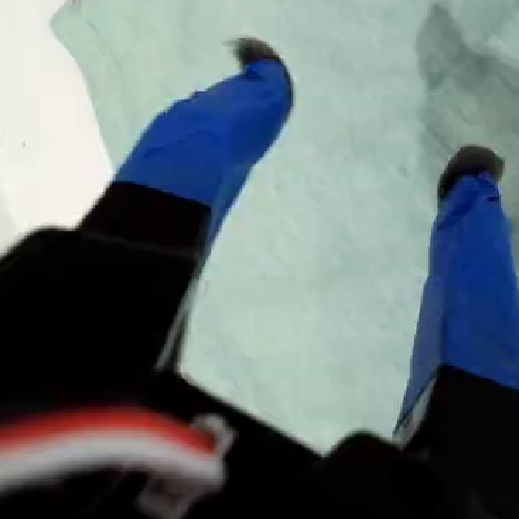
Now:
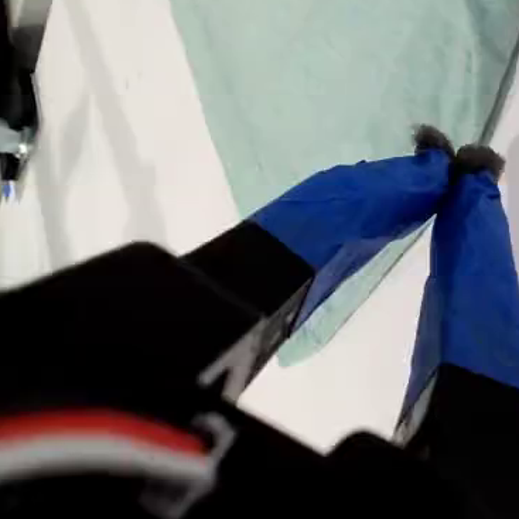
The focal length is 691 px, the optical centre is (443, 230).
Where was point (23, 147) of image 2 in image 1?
out of view
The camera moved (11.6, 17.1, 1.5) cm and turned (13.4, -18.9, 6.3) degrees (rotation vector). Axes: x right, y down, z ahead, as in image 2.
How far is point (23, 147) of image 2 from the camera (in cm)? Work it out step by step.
In image 1: out of view, so can't triangulate
Depth by eye ≈ 51.9 cm
